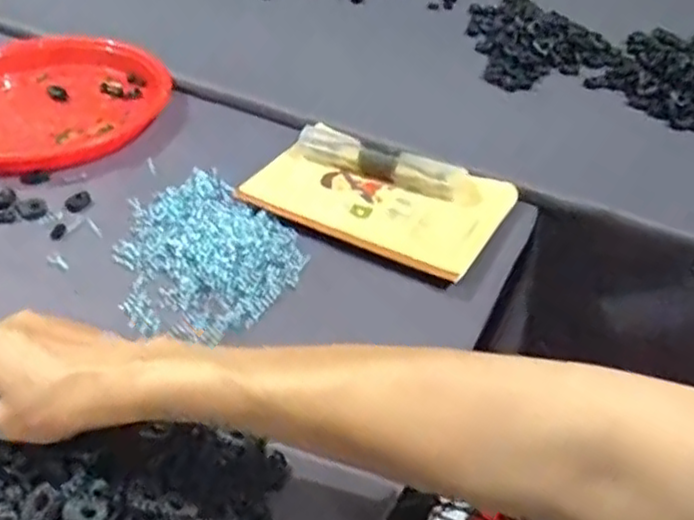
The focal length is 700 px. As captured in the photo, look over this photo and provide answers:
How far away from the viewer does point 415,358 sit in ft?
1.043

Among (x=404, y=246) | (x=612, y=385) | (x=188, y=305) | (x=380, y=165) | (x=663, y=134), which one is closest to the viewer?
(x=612, y=385)

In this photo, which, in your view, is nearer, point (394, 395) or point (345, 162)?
point (394, 395)

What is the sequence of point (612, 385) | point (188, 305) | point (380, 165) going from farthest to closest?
point (380, 165)
point (188, 305)
point (612, 385)

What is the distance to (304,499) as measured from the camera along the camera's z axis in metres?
0.407

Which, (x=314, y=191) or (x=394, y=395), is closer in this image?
(x=394, y=395)

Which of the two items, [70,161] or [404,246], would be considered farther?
[70,161]

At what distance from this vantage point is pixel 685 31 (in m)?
1.354

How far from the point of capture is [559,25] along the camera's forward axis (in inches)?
34.12

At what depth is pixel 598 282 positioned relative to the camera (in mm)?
672

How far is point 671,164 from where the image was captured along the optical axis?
809mm

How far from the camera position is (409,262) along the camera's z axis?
21.70 inches

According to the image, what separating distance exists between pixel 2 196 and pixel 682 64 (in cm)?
73.4

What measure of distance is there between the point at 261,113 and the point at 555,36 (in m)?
0.384

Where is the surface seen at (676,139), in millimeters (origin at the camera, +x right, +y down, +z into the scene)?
(356, -132, 763)

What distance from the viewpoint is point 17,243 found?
0.565 meters

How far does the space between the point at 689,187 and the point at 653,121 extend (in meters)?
0.121

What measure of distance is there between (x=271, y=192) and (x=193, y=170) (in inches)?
3.62

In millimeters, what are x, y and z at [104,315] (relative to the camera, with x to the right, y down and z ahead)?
(-178, 40, 510)

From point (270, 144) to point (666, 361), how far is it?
426 millimetres

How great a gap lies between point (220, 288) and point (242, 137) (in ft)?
0.736

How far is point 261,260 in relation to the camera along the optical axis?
55.3 cm

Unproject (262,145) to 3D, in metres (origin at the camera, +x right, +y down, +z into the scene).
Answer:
(-0.085, -0.115, 0.687)
